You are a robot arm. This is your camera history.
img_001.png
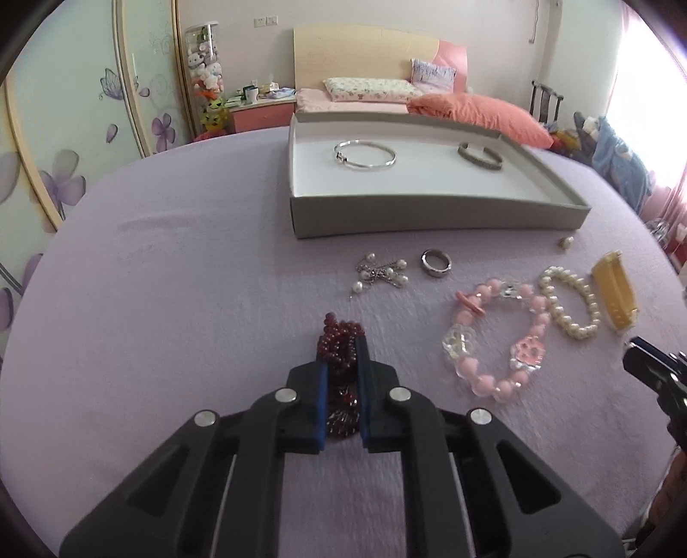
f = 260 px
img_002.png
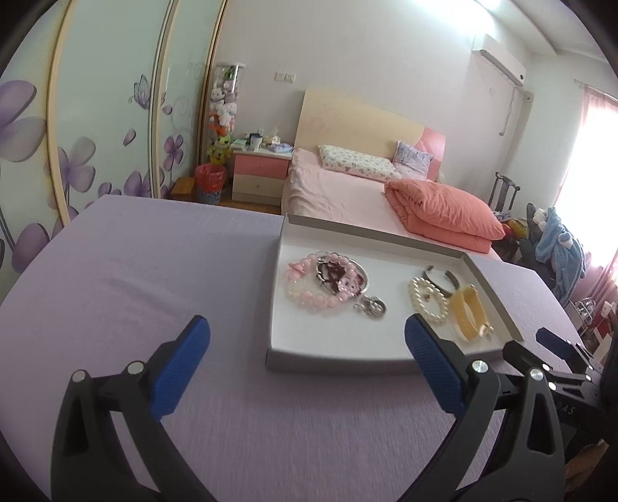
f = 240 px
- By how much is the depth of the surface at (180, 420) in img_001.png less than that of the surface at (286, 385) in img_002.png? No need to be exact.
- 0.07 meters.
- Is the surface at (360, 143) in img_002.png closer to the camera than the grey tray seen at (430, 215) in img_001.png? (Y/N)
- N.
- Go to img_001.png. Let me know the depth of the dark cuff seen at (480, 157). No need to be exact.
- 0.30 meters.
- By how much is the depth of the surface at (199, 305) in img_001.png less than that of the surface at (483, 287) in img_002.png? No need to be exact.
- 0.16 meters.
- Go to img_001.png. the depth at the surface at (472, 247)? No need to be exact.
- 0.18 meters.
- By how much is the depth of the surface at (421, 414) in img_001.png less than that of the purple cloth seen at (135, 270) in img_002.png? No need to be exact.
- 0.15 meters.
